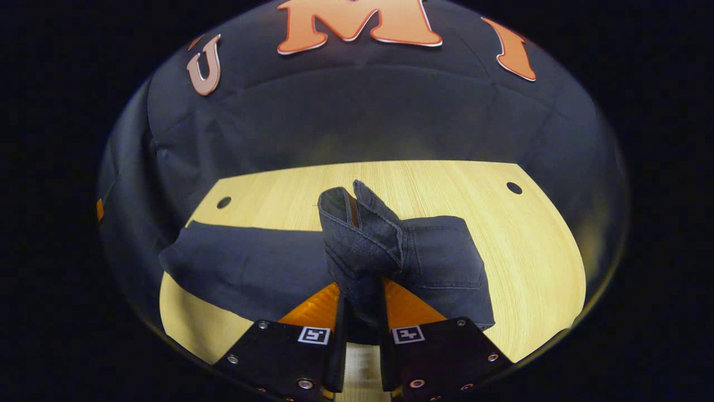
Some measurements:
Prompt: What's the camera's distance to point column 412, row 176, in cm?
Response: 45.3 centimeters.

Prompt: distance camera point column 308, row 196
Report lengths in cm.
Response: 42.6 centimeters.

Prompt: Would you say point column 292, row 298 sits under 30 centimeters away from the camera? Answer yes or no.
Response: Yes.

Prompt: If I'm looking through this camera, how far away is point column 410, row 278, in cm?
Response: 20.7 centimeters.

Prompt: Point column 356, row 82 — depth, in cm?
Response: 31.9 centimeters.

